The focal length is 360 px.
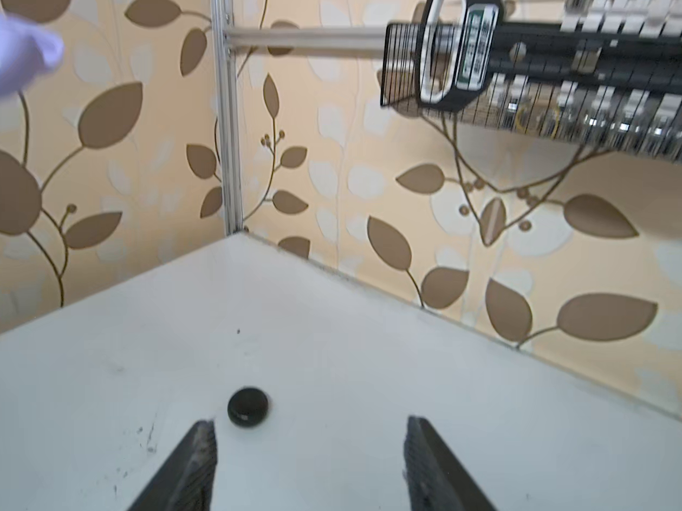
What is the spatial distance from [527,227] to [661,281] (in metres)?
0.160

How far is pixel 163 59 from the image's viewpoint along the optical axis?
671mm

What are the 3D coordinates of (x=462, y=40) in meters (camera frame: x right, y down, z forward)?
(0.127, -0.215, 0.387)

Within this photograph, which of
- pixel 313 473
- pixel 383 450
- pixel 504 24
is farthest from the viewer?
pixel 383 450

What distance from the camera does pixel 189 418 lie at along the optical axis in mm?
440

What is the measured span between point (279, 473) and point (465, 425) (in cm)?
23.1

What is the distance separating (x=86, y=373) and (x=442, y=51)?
59.0 centimetres

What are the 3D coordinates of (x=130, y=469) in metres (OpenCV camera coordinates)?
(-0.225, 0.212, 0.382)

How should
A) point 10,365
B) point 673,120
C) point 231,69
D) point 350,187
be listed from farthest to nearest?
1. point 231,69
2. point 350,187
3. point 10,365
4. point 673,120

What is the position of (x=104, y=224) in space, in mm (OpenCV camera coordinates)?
(-463, -57, 673)

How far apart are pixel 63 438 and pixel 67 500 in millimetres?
77

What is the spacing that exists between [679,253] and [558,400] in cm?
22.5

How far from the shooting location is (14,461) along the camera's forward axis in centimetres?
37.3

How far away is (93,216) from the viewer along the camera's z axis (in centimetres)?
65.1

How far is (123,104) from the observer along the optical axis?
63.6cm

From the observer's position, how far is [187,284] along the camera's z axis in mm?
680

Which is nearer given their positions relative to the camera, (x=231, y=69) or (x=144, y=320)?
(x=144, y=320)

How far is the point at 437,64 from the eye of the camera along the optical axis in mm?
411

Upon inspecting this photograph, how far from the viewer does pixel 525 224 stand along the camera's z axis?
1.866 feet

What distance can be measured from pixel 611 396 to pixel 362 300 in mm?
369

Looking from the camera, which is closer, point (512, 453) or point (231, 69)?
point (512, 453)

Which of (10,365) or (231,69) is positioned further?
(231,69)

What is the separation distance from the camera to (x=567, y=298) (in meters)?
0.572
